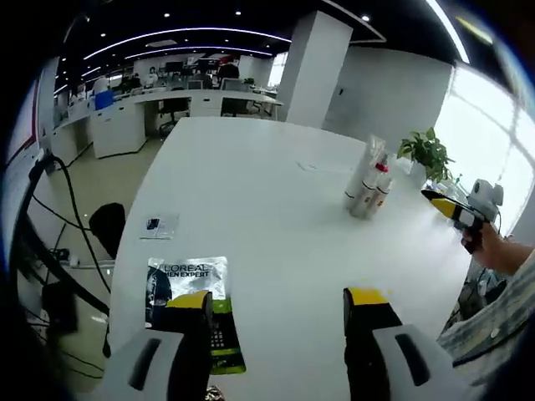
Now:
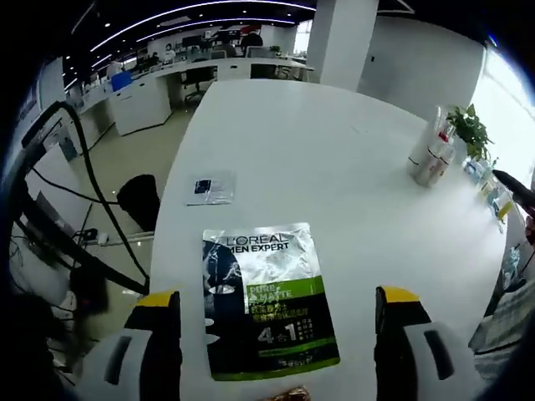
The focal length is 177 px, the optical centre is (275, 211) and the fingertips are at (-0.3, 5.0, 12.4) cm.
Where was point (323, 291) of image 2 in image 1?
[231, 310]
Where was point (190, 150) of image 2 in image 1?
[148, 190]
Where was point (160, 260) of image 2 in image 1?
[117, 281]
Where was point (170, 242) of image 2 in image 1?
[125, 266]
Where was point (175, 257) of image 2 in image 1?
[128, 277]
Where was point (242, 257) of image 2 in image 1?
[174, 280]
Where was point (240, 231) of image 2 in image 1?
[175, 261]
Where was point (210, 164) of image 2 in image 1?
[164, 203]
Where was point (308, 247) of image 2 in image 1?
[223, 276]
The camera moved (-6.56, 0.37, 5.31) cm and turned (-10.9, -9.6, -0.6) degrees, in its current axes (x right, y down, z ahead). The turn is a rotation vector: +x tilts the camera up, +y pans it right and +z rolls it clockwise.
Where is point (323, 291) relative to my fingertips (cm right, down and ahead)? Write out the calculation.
Same point in image 1: (231, 310)
Lens distortion: too large to triangulate
Estimated depth ≈ 15.6 cm
Right of the camera ≈ 4.7 cm
Down from the camera ≈ 7.8 cm
Offset = (right, down, depth) - fingertips = (4.7, 7.8, 15.6) - (-0.3, 5.0, 12.4) = (5.0, 2.8, 3.2) cm
Between the fingers? no
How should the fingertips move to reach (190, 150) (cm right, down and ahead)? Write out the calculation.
Same point in image 1: (148, 190)
Lens distortion: too large to triangulate
Estimated depth ≈ 27.9 cm
Right of the camera ≈ -15.4 cm
Down from the camera ≈ -11.0 cm
Offset = (right, down, depth) - fingertips = (-15.4, -11.0, 27.9) - (-0.3, 5.0, 12.4) = (-15.1, -16.0, 15.5) cm
Between the fingers? no
